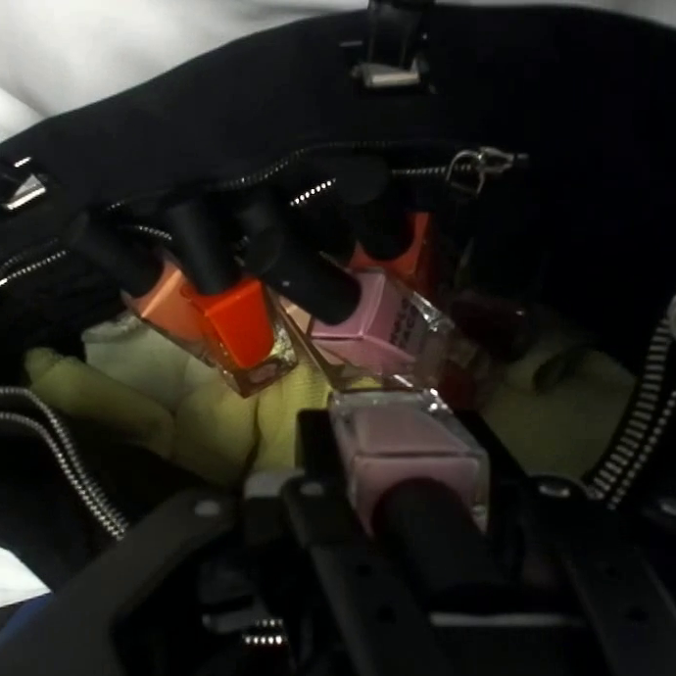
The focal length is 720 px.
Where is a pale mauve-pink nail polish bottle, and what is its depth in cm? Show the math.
Pixel: (404, 440)
Endpoints: (342, 462), (488, 458)
Size in the image = √((488 - 342)² + (462 - 458)²) = 146 px
True size ≈ 2.8 cm
Distance from the camera = focal length · true size / size in the image = 720 · 2.8 / 146 = 13.8 cm
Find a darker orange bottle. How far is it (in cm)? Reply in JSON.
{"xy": [411, 257], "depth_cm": 24.0}
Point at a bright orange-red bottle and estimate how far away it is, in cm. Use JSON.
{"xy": [246, 317], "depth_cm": 25.8}
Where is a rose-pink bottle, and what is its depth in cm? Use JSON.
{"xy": [380, 323], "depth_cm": 22.9}
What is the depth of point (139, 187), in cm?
24.3
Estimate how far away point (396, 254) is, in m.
0.24
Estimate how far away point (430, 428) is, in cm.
15.2
